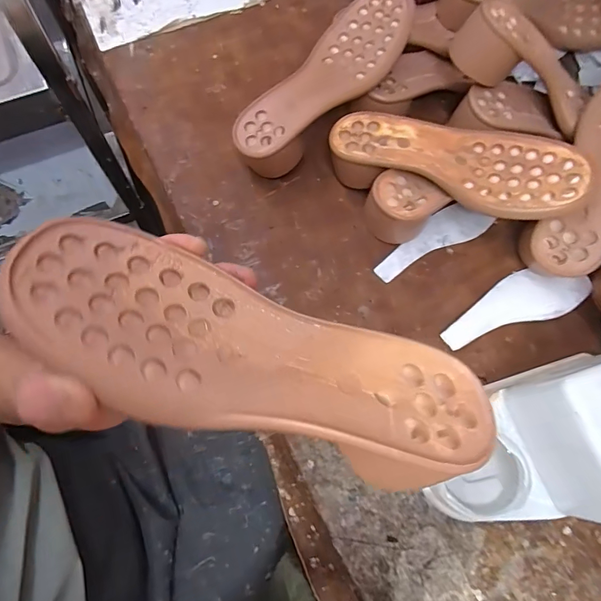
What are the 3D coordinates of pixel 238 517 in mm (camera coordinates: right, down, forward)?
(-68, 231, 442)

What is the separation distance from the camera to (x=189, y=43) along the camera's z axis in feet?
1.671

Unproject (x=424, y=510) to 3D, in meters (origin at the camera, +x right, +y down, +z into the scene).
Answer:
(0.106, 0.181, 0.366)

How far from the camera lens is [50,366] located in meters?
0.171

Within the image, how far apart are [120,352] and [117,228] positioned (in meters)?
0.070

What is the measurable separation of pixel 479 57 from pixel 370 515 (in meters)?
0.461

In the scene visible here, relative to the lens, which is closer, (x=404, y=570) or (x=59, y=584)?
(x=59, y=584)

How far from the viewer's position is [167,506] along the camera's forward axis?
0.433 m

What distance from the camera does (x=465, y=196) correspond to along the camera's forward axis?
1.333 ft

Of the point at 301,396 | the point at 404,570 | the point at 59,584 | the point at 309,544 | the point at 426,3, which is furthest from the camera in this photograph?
the point at 426,3

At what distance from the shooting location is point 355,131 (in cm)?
42.5

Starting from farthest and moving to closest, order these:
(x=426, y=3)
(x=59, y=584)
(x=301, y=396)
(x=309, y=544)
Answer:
1. (x=426, y=3)
2. (x=309, y=544)
3. (x=59, y=584)
4. (x=301, y=396)

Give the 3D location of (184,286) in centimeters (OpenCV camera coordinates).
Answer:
(-6.4, -0.8, 21.9)

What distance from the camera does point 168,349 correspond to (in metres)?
0.196

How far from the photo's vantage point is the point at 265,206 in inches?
17.58

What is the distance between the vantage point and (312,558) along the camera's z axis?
16.41 inches

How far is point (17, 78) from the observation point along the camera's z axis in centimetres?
43.2

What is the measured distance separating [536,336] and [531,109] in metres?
0.244

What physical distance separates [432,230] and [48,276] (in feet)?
1.230

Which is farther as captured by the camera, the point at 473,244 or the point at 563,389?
the point at 473,244

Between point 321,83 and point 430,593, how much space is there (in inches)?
19.04

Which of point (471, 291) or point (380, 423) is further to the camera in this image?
point (471, 291)

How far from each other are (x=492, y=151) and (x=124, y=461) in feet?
1.650
